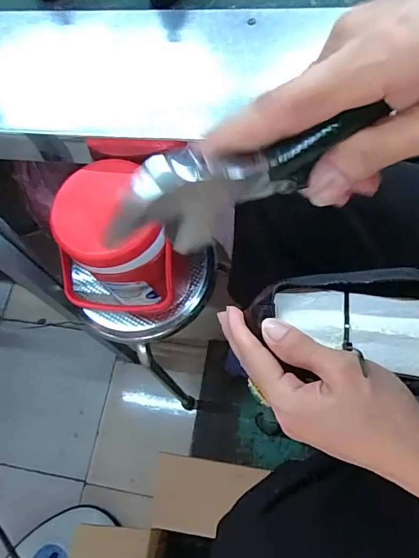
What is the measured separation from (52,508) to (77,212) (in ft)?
2.903

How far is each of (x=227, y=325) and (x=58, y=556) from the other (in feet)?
3.223

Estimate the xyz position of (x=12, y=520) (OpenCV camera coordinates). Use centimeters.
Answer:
(-48.3, 59.3, 102.3)

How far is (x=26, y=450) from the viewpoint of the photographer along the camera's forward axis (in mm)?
1114

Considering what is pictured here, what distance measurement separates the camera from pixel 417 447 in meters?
0.216

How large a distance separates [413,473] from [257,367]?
0.328ft

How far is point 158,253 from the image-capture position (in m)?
0.549

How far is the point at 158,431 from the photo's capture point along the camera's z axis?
3.644 ft

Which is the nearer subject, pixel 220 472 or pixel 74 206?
pixel 74 206

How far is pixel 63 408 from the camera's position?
3.745 ft

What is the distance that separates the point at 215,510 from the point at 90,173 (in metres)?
0.621

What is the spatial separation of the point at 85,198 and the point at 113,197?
34 mm

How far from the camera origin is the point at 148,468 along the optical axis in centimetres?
108.9

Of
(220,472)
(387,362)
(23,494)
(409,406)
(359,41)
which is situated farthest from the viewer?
(23,494)

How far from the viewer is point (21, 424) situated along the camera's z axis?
3.658 feet

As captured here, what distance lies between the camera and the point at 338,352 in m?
0.240

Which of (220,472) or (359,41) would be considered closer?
(359,41)

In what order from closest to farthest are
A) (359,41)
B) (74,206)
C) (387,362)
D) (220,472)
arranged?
(359,41)
(387,362)
(74,206)
(220,472)

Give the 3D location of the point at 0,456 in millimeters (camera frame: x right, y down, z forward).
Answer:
(-548, 467, 1093)

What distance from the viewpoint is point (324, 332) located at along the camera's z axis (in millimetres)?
274

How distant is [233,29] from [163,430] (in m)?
0.933

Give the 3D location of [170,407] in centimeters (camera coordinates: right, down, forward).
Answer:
(-10.6, 34.7, 112.2)

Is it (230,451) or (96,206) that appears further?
(230,451)
